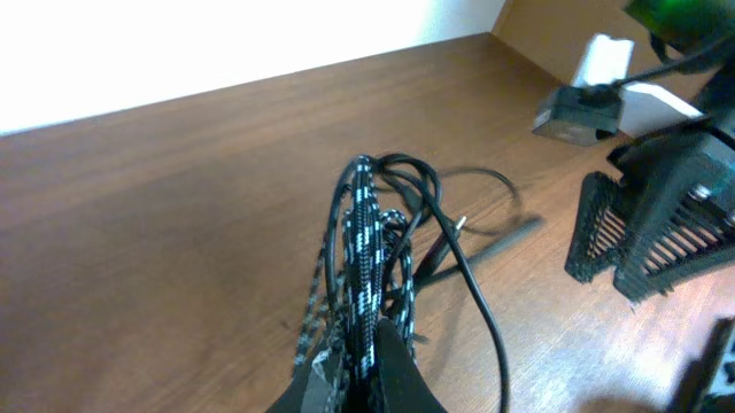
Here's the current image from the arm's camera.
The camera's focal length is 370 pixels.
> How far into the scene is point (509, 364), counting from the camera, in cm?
42.1
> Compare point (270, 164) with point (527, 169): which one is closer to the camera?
point (270, 164)
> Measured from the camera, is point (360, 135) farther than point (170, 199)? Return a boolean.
True
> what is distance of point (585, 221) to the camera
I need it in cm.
26.5
